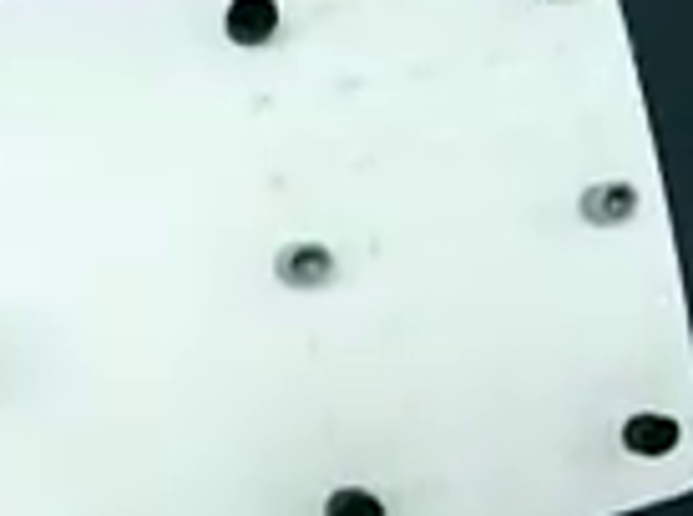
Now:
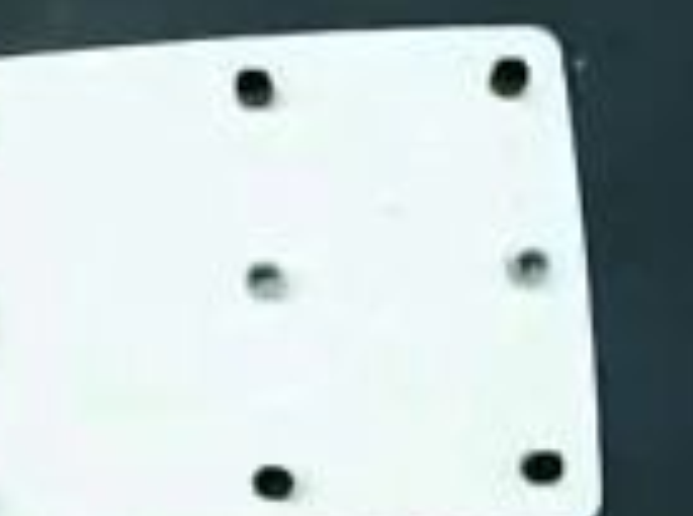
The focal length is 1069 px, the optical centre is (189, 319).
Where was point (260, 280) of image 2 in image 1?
[298, 265]
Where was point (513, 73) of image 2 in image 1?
out of view
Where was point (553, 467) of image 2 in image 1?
[664, 431]
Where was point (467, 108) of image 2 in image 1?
[508, 16]
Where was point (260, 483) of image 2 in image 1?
[336, 512]
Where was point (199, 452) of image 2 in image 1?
[254, 490]
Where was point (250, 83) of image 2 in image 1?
[245, 12]
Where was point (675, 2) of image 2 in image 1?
out of view
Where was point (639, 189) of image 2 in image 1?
out of view
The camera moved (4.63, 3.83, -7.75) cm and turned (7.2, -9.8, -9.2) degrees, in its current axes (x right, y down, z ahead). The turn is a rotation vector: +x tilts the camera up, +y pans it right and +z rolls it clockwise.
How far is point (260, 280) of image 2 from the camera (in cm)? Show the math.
Match in image 1: (298, 265)
Lens distortion: small
Without the rotation = (298, 265) rotated by (-7.2, 9.8, 9.2) degrees = (484, 434)
Parallax in x = 484 - 260 = 224 px
Pixels from centre = 484 - 189 = 295 px
Depth = (focal length · move right - pixels from centre · move ahead) / parallax = (1069 · 4.63 - 295 · (-7.75)) / 224 = (4949.47 - (-2286.25)) / 224 = 7235.72 / 224 = 32.3 cm
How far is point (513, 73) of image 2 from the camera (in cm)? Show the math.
Match in image 1: out of view, so can't triangulate
Depth ≈ 31.6 cm
